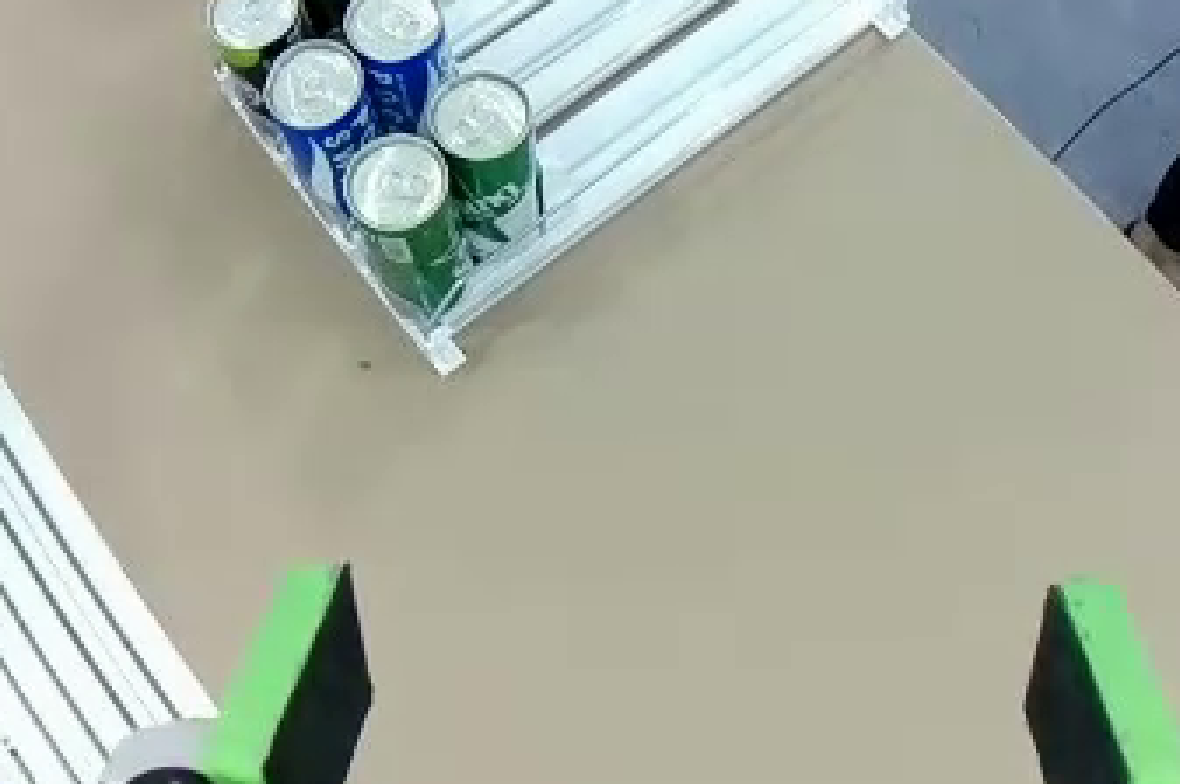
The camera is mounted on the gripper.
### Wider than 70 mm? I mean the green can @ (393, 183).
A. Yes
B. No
B

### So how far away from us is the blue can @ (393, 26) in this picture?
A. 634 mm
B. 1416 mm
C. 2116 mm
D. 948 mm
A

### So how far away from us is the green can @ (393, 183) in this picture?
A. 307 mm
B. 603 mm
B

